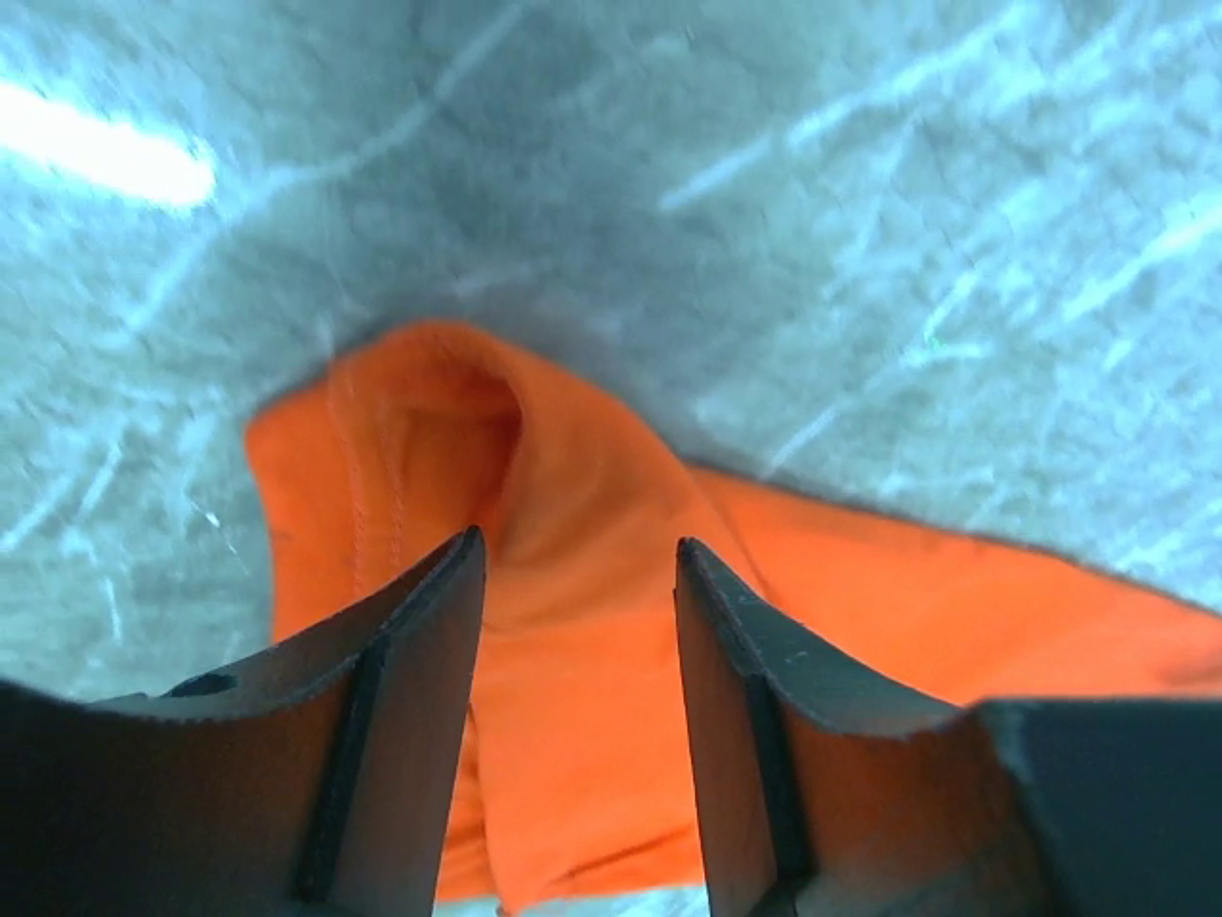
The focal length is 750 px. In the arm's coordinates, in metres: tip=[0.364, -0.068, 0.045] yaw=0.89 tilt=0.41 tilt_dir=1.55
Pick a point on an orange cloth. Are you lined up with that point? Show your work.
Orange cloth: pixel (434, 430)
Spot straight below the gripper: (536, 454)
Offset right in the image: about -0.022 m
Offset up in the image: about 0.017 m
Image right, in the arm's axes = (cos(yaw), sin(yaw)) = (cos(0.89), sin(0.89)) = (0.629, 0.777)
Image up, in the arm's axes = (-sin(yaw), cos(yaw)) = (-0.777, 0.629)
Move = offset right * image right + offset up * image up = -0.022 * (0.629, 0.777) + 0.017 * (-0.777, 0.629) = (-0.027, -0.006) m
New position = tip + move = (0.364, -0.068) + (-0.027, -0.006) = (0.337, -0.074) m
Distance to move = sqrt((-0.027)^2 + (-0.006)^2) = 0.028 m
Lined up (within 0.02 m)? 0.028 >= 0.02, so no
